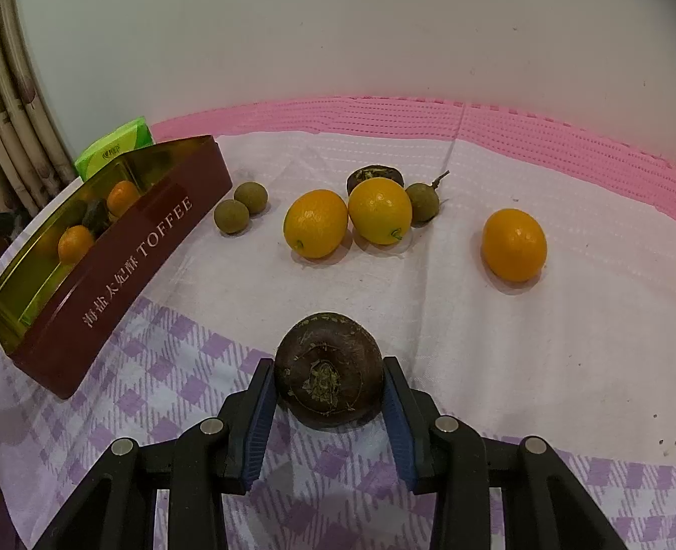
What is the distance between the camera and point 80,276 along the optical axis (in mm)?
136

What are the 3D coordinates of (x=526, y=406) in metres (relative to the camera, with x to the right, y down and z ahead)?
(0.080, 0.053, 0.103)

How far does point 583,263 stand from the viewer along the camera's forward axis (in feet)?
0.489

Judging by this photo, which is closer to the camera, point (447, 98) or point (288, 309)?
point (288, 309)

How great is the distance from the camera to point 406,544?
0.075m

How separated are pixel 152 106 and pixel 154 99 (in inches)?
0.84

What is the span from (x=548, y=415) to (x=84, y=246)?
35.0 centimetres

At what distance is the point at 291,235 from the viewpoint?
0.164 metres

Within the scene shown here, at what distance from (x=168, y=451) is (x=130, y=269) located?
0.493 ft

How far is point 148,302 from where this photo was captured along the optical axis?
173 millimetres

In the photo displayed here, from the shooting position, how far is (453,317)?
0.450ft

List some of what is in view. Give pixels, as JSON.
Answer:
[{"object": "dark fruit", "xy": [374, 173]}]

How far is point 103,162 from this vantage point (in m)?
0.345

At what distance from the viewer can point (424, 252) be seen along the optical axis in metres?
0.168

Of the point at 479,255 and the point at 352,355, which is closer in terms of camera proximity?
the point at 352,355

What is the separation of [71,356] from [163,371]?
2.81 inches

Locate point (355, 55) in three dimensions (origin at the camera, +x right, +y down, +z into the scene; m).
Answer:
(0.027, -0.311, 0.357)
